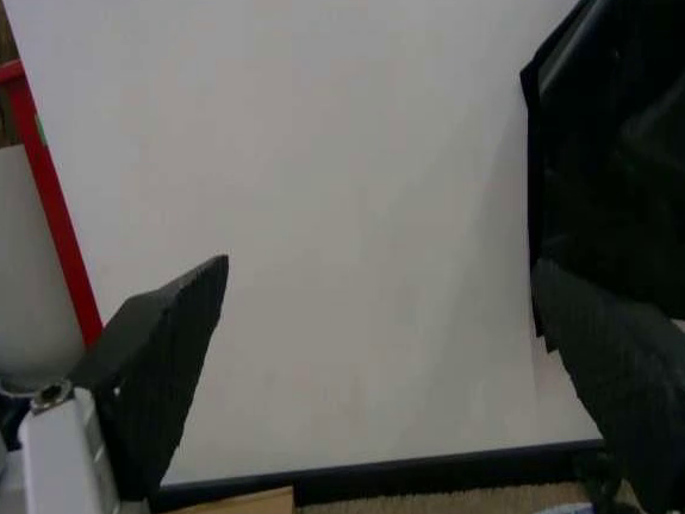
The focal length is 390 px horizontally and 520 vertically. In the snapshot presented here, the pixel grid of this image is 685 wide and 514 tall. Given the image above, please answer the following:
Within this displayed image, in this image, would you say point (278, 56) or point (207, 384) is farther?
point (207, 384)

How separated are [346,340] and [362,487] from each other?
197 mm

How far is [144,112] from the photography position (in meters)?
0.495

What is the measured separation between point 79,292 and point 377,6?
623mm

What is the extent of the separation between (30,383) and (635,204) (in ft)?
3.678

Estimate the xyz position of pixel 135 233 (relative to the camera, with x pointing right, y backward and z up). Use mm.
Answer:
(-286, -537, 24)

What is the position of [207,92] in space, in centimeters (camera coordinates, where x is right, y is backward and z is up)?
(-16.6, -48.4, 15.3)

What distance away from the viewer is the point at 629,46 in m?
0.407

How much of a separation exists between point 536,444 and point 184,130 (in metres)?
0.609

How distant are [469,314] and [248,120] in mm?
354

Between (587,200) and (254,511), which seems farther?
(254,511)

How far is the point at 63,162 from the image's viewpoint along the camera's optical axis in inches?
20.41

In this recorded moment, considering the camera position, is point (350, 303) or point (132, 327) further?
point (350, 303)

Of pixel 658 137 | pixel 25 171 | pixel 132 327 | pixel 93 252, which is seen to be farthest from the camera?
pixel 25 171

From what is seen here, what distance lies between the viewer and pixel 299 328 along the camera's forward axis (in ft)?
1.826

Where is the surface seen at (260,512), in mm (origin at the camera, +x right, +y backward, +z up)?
(-120, -560, -282)

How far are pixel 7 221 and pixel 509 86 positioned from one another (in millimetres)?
883

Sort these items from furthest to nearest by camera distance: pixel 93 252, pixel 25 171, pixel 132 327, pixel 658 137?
pixel 25 171
pixel 93 252
pixel 658 137
pixel 132 327

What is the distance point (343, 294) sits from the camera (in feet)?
1.768

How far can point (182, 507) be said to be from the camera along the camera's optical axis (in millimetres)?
639

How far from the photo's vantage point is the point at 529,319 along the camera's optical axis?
0.530m

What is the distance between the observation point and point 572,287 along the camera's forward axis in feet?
0.328

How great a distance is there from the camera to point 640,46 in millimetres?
406
